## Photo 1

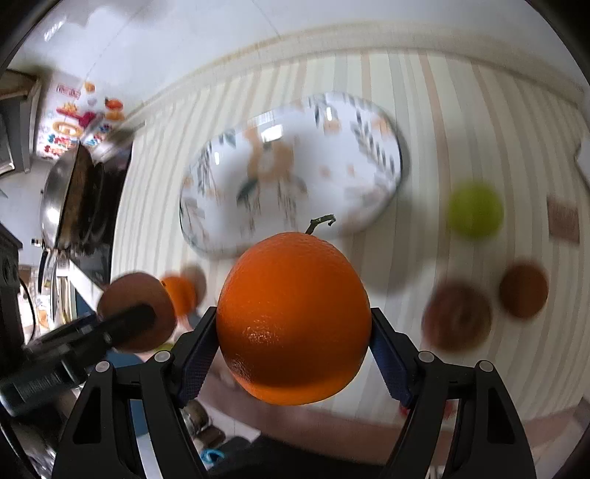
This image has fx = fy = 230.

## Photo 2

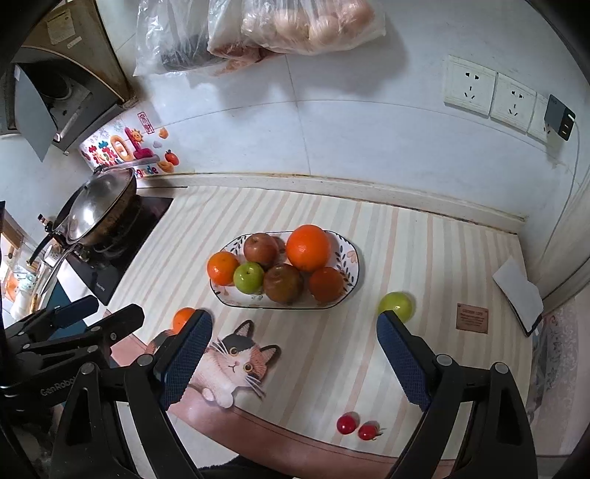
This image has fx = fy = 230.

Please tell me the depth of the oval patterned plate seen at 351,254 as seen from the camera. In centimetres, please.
~39.2 cm
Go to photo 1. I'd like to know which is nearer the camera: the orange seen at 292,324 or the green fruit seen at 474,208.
the orange
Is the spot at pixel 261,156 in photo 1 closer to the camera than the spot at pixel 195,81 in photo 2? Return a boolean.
true
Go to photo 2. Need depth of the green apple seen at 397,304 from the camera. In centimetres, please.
~29.7 cm
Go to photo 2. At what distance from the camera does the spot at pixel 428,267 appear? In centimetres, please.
~37.1 cm
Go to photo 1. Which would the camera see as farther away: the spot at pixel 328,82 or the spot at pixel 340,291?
the spot at pixel 328,82
